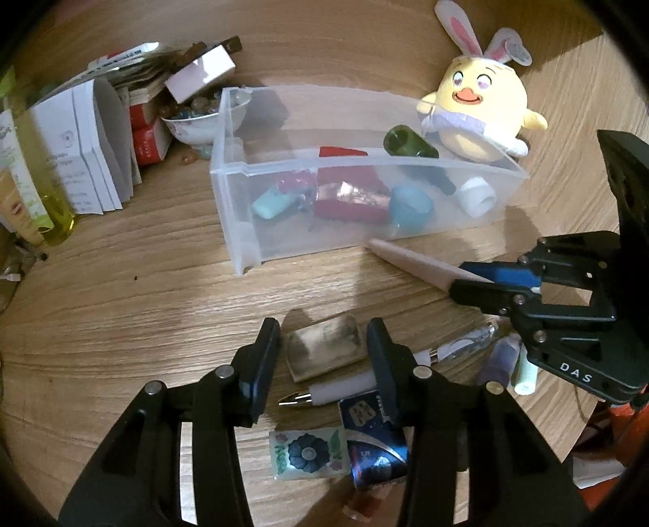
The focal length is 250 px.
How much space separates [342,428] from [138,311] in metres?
0.140

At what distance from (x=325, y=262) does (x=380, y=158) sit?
0.261ft

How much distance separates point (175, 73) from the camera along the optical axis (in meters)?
0.167

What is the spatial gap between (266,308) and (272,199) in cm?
6.5

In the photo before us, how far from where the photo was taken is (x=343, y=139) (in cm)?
26.7

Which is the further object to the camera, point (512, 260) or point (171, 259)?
point (512, 260)

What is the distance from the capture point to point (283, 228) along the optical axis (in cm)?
13.9

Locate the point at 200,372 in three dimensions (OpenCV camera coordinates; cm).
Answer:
(-6.7, 6.0, 11.4)

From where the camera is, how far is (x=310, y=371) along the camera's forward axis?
118 mm

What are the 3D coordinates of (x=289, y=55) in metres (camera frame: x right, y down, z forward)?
(-0.047, -0.275, 0.245)

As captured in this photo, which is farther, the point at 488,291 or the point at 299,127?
the point at 299,127

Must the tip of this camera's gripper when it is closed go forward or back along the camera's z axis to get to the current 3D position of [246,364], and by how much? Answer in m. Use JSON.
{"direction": "back", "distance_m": 0.045}

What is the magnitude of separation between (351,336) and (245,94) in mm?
227

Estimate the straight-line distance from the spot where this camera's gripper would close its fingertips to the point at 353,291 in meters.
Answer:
0.037

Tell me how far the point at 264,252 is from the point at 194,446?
0.122 meters

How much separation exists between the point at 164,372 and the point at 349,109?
0.943 feet

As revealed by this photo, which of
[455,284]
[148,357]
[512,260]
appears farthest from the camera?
[512,260]

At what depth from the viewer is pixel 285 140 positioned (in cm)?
24.8

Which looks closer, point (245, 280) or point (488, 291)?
point (488, 291)

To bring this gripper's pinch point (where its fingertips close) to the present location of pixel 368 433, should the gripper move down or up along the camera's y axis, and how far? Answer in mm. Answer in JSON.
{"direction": "down", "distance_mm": 43}

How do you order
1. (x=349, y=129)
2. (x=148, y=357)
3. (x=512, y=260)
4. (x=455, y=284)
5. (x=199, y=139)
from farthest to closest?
(x=349, y=129), (x=199, y=139), (x=512, y=260), (x=455, y=284), (x=148, y=357)

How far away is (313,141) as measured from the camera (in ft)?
0.850

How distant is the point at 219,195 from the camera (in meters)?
0.103

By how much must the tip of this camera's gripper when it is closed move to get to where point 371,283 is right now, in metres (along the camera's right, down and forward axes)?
(0.032, -0.020, 0.033)

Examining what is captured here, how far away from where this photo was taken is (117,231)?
0.534 ft

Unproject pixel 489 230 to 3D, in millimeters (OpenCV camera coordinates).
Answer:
(175, -33, 221)

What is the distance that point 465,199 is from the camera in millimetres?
170
